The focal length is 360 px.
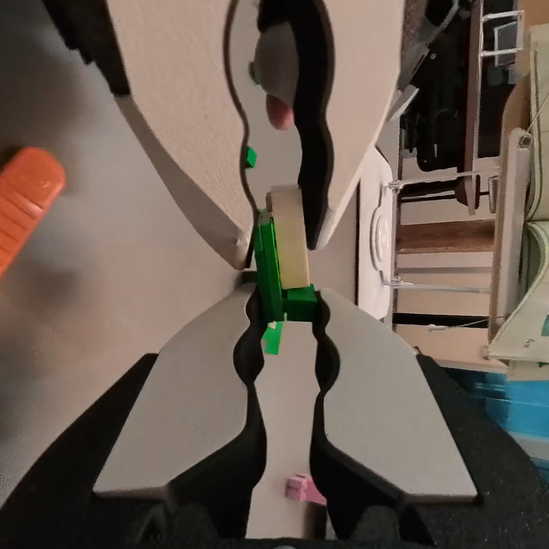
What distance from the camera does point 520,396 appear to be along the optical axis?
3.31 meters

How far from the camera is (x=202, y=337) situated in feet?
0.32

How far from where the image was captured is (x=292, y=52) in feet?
0.38

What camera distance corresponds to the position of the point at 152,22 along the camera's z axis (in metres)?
0.08

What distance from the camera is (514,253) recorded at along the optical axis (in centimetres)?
39.4

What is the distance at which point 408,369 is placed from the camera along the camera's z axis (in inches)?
3.38

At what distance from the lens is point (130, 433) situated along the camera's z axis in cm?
7.0

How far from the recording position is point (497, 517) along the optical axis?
53 mm

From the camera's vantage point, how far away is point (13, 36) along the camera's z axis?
129 mm
